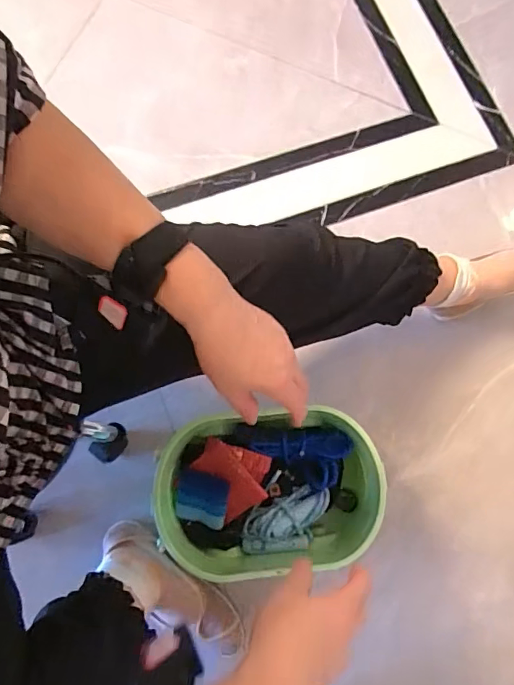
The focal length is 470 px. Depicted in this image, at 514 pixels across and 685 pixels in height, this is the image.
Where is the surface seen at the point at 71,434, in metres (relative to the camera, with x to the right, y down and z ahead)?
(-0.195, 0.097, 0.497)

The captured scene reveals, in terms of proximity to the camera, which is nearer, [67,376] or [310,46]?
[67,376]

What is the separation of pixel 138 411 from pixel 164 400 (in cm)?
4.5

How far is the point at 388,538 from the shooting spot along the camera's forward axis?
74.0 cm

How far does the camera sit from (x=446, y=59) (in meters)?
0.972

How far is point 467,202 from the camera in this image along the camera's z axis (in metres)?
0.894

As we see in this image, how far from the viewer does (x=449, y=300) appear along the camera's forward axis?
0.724 metres

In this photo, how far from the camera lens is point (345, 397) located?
787 mm

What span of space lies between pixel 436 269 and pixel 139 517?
58.2 cm

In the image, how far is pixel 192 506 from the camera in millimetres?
677

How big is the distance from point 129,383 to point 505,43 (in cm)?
111.0

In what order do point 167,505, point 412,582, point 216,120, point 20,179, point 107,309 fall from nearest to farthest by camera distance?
point 20,179, point 107,309, point 167,505, point 412,582, point 216,120

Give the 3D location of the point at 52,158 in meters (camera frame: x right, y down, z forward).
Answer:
(-0.135, -0.121, 0.312)

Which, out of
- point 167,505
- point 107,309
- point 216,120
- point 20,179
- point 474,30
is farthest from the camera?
point 474,30

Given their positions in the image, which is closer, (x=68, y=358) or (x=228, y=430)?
(x=68, y=358)

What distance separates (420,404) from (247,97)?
660 mm

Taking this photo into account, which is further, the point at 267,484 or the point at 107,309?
the point at 267,484

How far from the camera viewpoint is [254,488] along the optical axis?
0.658 metres

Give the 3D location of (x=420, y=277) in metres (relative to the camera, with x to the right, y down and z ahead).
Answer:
(0.222, -0.088, 0.644)

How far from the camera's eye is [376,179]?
90.3cm

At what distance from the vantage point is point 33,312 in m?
0.437

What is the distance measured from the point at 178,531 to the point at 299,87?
2.686 ft

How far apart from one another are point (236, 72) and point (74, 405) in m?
0.768
